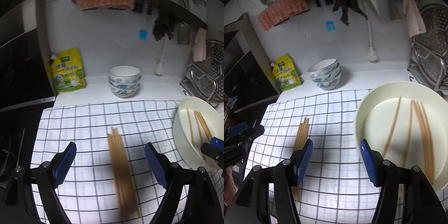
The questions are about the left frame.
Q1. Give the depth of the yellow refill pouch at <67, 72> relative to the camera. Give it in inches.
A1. Close to 14.8 inches.

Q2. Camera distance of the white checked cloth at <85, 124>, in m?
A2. 0.311 metres or so.

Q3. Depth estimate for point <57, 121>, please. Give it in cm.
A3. The camera is 30.5 centimetres from point <57, 121>.

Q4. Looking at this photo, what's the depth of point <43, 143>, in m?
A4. Roughly 0.251 metres.

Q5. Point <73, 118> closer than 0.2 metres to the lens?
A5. no

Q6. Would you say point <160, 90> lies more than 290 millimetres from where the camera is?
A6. yes

